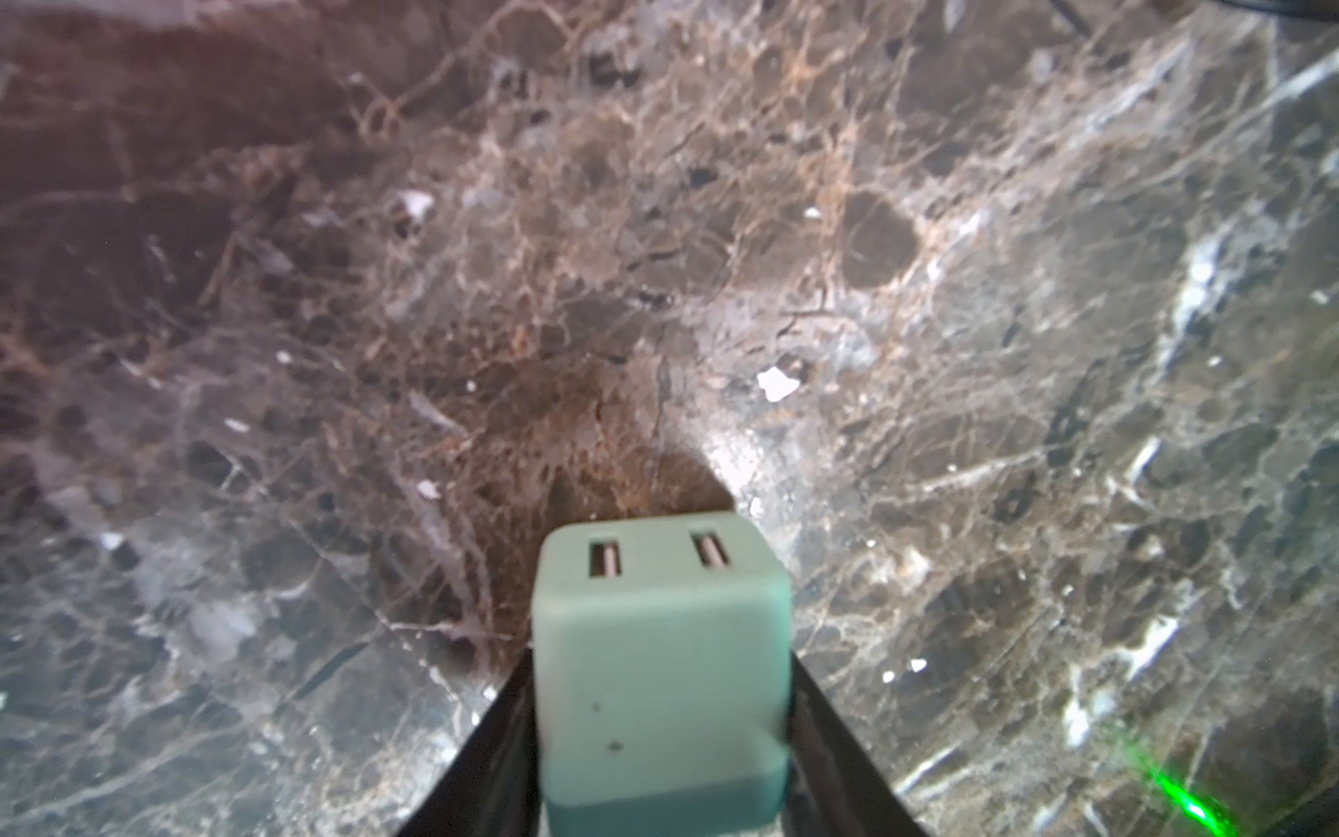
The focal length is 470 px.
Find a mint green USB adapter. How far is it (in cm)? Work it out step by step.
Location: (662, 597)
Edges: (535, 680), (791, 672)
Apparent size = sqrt((791 - 535)**2 + (680 - 672)**2) = 256 px
Actual size ~ 3.9 cm
Distance = focal length * actual size / apparent size = 470 * 3.9 / 256 = 7.2 cm
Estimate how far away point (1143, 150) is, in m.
0.093
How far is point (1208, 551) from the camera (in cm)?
12.2
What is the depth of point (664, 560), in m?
0.076
